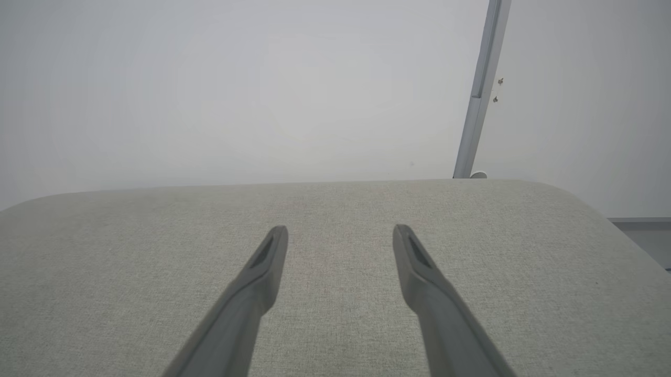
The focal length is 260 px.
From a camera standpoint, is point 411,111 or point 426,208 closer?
point 426,208

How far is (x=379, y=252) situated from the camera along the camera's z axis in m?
0.291

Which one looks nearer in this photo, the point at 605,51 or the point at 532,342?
the point at 532,342

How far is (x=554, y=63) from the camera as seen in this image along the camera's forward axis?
1.698ft

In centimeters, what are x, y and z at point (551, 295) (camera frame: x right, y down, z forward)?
(20.1, 10.1, 23.2)

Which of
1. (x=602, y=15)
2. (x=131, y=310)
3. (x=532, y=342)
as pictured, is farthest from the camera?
(x=602, y=15)

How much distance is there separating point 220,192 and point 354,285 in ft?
0.995

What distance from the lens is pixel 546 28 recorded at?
1.600ft

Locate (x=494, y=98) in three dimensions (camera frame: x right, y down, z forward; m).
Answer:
(0.346, -0.194, 0.553)

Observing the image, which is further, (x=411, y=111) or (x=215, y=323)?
(x=411, y=111)

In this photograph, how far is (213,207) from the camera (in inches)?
16.11

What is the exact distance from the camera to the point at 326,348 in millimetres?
215

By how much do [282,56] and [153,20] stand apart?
9.56 inches

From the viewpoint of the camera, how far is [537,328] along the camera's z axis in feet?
0.684

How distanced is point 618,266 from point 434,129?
38.9 cm

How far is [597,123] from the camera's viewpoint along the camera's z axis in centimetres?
57.5

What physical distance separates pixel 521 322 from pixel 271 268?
0.780 feet

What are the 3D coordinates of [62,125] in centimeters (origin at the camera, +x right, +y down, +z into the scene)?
(-63.7, -14.4, 56.6)

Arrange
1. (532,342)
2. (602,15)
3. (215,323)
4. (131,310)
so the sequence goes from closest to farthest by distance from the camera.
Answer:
(215,323), (532,342), (131,310), (602,15)

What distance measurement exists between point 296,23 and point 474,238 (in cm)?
46.4

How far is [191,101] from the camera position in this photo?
1.774 feet

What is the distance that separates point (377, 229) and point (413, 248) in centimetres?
23.7

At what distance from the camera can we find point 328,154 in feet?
1.979
